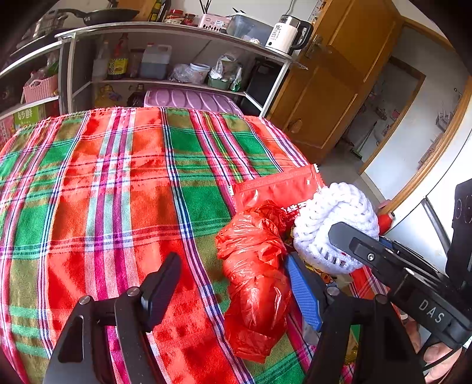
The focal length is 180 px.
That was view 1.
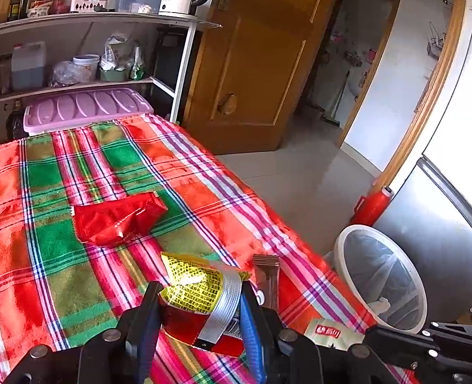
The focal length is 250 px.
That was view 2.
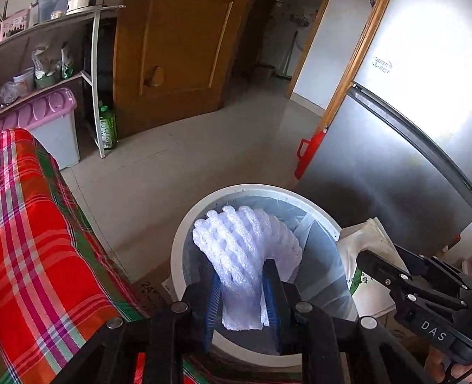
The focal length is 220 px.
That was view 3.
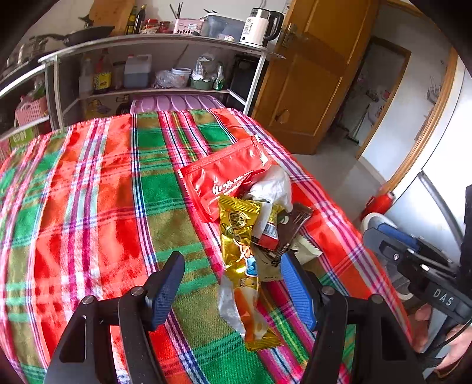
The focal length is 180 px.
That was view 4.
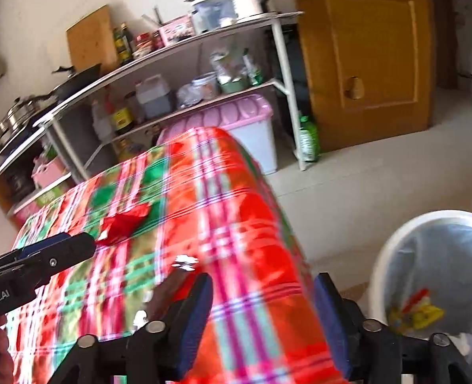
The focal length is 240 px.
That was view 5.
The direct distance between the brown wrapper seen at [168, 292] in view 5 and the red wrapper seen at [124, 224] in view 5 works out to 133 millimeters.
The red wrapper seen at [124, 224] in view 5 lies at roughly 285 millimeters from the camera.
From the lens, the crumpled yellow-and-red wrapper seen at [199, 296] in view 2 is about 98 millimeters away.
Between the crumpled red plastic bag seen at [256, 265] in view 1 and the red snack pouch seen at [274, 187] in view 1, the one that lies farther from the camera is the red snack pouch.
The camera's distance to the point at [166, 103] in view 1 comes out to 738 millimeters.
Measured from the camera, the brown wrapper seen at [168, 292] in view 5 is 191 millimeters away.
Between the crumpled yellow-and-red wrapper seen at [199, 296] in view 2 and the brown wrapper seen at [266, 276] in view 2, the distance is 129 millimeters.
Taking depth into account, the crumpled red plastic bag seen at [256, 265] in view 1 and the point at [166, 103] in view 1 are 899 millimeters apart.
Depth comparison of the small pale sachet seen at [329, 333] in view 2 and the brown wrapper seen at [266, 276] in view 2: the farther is the brown wrapper.
